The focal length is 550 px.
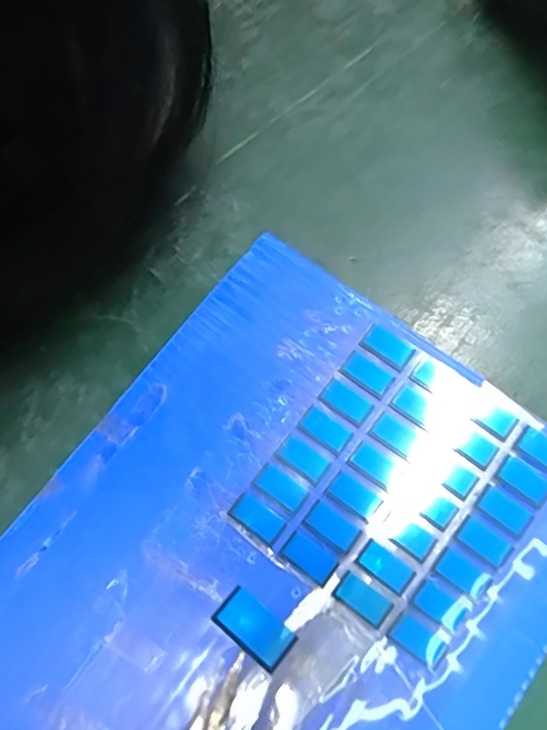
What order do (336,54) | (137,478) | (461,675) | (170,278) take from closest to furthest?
(461,675) → (137,478) → (170,278) → (336,54)

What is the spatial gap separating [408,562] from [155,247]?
11.3 cm

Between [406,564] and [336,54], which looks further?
[336,54]

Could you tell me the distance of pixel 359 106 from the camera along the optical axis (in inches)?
7.09

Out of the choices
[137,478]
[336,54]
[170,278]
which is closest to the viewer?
[137,478]

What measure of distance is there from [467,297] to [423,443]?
0.158 ft

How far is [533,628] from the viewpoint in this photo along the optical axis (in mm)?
122

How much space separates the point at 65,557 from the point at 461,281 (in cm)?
13.0

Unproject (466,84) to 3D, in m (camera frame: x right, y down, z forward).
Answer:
(0.064, -0.091, 0.181)

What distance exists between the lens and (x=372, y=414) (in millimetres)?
141

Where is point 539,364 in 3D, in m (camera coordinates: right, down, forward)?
(0.075, 0.000, 0.149)

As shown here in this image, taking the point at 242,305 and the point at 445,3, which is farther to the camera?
the point at 445,3

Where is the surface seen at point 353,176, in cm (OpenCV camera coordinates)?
(2.5, -5.7, 17.2)

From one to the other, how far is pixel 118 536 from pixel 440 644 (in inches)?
3.25

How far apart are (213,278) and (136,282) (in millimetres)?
22

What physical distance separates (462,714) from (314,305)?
0.354ft

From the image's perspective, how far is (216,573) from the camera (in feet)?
0.44

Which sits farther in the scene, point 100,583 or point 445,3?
point 445,3

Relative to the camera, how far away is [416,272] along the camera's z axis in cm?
16.0

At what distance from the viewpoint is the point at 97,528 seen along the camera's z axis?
0.14 m

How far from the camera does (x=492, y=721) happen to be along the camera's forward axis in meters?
0.12

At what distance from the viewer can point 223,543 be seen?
13.6 centimetres

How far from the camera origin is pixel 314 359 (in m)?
0.15
